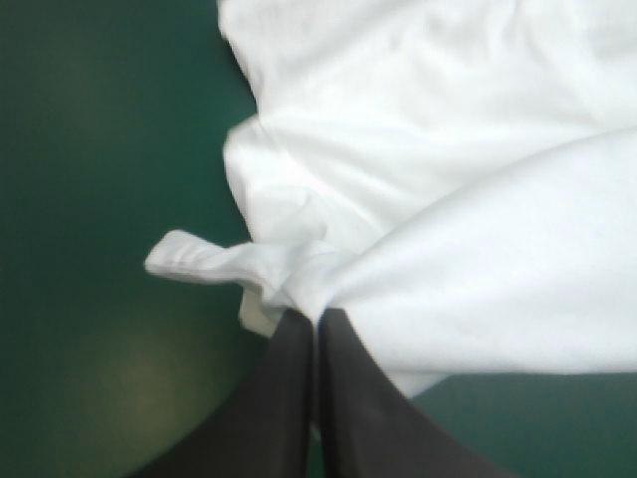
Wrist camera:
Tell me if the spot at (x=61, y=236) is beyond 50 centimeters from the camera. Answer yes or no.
No.
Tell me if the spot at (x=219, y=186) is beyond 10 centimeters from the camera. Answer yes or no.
Yes.
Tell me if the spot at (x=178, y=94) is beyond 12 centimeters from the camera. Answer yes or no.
Yes.
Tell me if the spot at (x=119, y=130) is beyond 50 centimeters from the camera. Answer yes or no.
No.
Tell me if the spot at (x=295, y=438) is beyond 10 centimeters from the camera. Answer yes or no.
No.
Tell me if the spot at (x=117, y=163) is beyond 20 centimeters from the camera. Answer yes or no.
Yes.
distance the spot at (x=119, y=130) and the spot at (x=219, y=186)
Around 6.9 centimeters.
